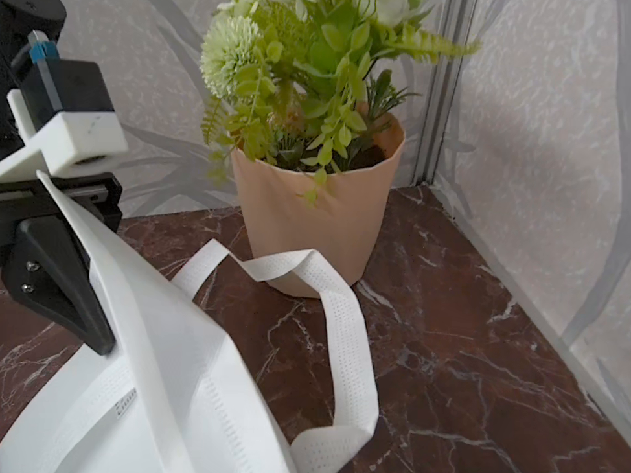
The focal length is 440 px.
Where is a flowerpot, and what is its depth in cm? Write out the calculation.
Pixel: (333, 225)
Edges: (246, 226), (387, 198)
Size in the image = √((387 − 246)² + (226 − 198)²) = 144 px
Physical size ≈ 16.4 cm
Distance from the camera = focal length × physical size ÷ size in the image = 440 × 16.4 ÷ 144 = 50.1 cm
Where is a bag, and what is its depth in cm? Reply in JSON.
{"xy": [100, 464], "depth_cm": 25.2}
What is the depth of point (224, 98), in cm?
37.6
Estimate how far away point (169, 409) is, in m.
0.181
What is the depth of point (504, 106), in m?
0.611
